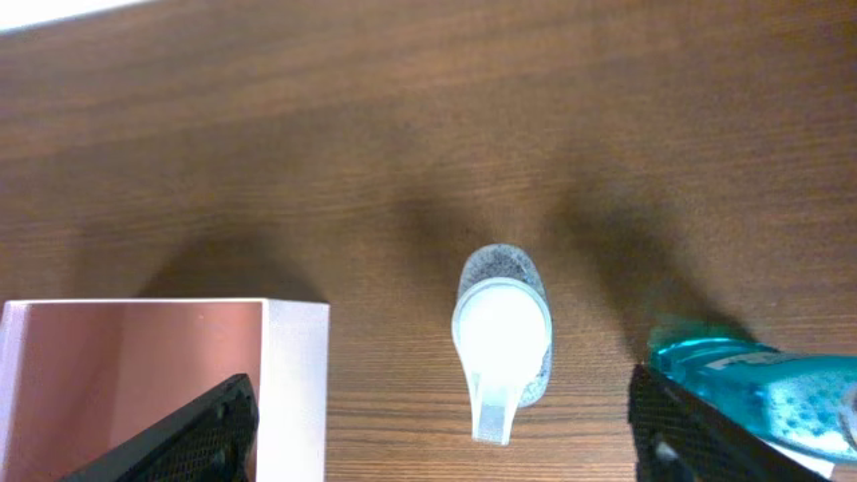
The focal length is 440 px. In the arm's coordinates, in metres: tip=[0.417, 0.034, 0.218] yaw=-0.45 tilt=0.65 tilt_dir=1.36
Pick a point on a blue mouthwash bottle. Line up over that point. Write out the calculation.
Blue mouthwash bottle: pixel (784, 392)
Where the gripper would land: (456, 371)
Gap right in the picture ≈ 0.121 m
Gap up in the picture ≈ -0.007 m
Picture right, in the arm's axes = (cos(yaw), sin(yaw)) = (cos(-0.45), sin(-0.45)) = (0.900, -0.435)
Picture up, in the arm's axes = (-sin(yaw), cos(yaw)) = (0.435, 0.900)
Move = gap right × picture right + gap up × picture up = 0.121 × (0.900, -0.435) + (-0.007) × (0.435, 0.900) = (0.106, -0.059) m
Target = tip + move = (0.417, 0.034) + (0.106, -0.059) = (0.523, -0.025) m
Length of the move = √(0.106² + (-0.059)²) = 0.121 m
Lined up before moving (within 0.02 m)? 0.121 ≥ 0.02, so no
